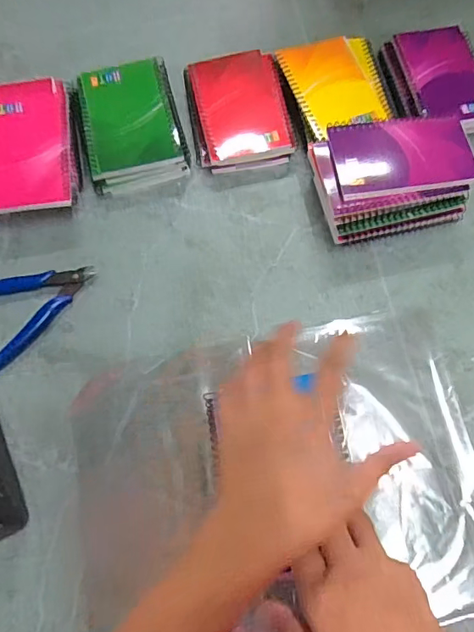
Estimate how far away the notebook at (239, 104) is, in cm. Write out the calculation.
Edge pixels: (229, 54), (248, 167)
True size ≈ 12.2 cm
Size in pixels = √((248 - 229)² + (167 - 54)²) = 115 px
Focal length ≈ 490 px
Depth = focal length × true size / size in pixels = 490 × 12.2 / 115 = 52.0 cm
